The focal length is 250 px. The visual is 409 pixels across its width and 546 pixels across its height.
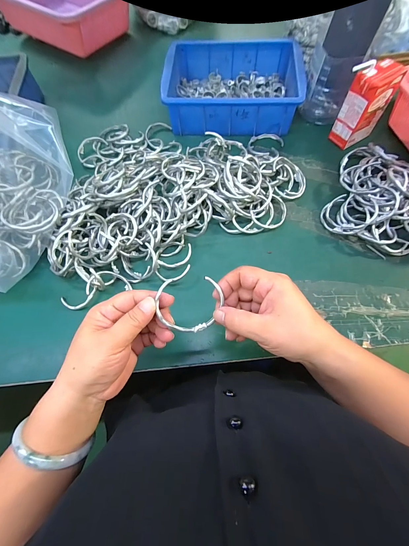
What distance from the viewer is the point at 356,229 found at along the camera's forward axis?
1.178 ft

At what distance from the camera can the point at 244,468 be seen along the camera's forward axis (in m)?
0.151

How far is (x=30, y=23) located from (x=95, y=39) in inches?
6.41

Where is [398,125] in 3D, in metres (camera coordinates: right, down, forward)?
(0.337, -0.255, 0.428)

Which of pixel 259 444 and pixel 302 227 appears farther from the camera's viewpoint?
pixel 302 227

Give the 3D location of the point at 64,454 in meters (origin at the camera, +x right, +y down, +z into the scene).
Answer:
(-0.120, 0.155, 0.211)

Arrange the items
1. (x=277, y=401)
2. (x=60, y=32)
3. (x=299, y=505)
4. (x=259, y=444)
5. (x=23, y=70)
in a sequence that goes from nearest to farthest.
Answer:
(x=299, y=505) < (x=259, y=444) < (x=277, y=401) < (x=23, y=70) < (x=60, y=32)

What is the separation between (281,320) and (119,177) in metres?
0.308

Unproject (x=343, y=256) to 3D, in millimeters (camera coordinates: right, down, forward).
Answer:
(208, -24, 367)

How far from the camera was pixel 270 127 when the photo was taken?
1.488 ft

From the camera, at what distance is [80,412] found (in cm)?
21.4

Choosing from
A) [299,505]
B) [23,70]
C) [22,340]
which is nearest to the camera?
[299,505]

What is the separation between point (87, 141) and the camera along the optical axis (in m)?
0.470

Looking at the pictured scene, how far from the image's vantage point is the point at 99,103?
54.1 cm

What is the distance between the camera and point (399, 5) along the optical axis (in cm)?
45.4

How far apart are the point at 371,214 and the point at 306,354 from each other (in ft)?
0.857

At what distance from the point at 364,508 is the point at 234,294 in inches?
6.70

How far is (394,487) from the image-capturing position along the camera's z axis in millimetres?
145

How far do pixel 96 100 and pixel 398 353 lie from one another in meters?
1.286

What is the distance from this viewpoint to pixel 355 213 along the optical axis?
39.2 cm

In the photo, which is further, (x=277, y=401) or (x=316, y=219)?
(x=316, y=219)

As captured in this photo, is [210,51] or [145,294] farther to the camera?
[210,51]

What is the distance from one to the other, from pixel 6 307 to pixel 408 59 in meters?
0.797
